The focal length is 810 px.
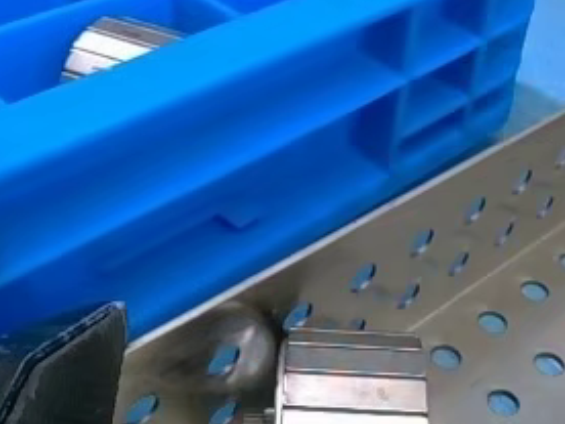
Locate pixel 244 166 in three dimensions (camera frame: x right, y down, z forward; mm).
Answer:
(-7, -8, 148)

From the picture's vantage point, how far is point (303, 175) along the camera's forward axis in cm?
17.0

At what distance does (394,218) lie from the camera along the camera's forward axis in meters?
0.141

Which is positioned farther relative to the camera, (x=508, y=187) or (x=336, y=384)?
(x=508, y=187)

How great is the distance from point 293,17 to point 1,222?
6.2cm

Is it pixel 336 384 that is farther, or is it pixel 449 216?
pixel 449 216

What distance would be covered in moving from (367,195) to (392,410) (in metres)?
0.069

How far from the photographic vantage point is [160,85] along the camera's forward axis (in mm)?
125

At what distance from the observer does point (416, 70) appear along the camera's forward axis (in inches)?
6.50

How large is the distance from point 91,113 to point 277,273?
3.7 centimetres

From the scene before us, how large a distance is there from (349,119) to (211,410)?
0.234ft

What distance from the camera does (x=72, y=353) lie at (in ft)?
0.269

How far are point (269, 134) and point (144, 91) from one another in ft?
0.094

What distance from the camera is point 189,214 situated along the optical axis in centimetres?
14.8

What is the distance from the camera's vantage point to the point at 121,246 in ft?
0.443

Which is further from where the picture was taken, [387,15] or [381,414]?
[387,15]

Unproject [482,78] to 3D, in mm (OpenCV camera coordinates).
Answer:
(47, -31, 189)

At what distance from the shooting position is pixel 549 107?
0.228m

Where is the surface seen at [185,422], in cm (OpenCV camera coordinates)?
(-1.6, 3.4, 13.0)

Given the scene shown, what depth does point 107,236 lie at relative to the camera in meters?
0.126

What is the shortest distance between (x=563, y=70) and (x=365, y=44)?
10.9 cm
